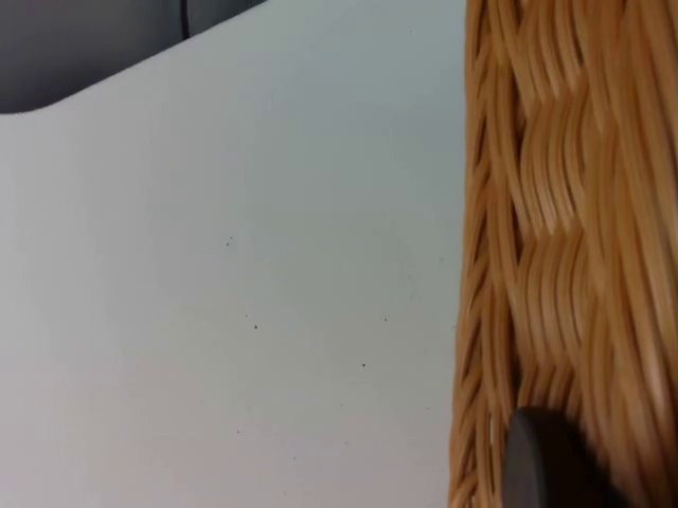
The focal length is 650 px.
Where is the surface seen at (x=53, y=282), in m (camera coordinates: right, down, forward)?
(-0.122, 0.007, 0.276)

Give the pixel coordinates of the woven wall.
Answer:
(551, 212)

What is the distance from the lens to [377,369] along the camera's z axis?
11.26 inches

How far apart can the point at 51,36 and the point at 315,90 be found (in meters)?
0.129

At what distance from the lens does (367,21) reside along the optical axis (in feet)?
1.084

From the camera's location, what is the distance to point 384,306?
29.4 centimetres

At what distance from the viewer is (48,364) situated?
26.7 cm

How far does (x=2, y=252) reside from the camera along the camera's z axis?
0.275 metres

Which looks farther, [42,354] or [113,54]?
[113,54]

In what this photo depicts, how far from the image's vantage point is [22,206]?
28.2 centimetres

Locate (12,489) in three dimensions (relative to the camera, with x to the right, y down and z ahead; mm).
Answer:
(-128, 87, 253)

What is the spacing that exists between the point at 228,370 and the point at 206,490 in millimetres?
48

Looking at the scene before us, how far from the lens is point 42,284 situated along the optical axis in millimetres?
275

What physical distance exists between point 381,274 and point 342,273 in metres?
0.018

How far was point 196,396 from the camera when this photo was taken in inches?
10.73

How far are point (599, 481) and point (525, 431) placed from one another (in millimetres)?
19

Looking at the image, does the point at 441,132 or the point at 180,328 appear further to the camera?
the point at 441,132
